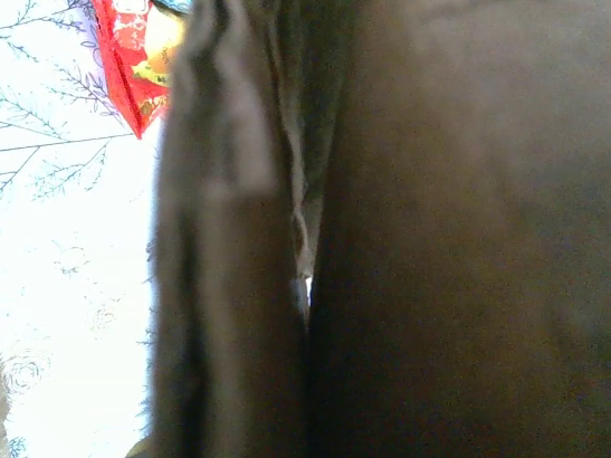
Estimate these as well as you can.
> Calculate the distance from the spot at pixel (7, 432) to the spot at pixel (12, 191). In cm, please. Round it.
Roughly 10 cm.
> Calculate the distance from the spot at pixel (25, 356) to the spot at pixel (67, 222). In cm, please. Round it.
Roughly 6 cm.
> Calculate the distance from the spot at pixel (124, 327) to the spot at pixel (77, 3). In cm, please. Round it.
Roughly 16 cm.
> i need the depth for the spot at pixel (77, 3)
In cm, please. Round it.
Roughly 21 cm.
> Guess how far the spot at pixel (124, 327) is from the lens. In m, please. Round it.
Roughly 0.23 m.
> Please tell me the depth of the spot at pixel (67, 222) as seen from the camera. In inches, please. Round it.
Roughly 8 in.
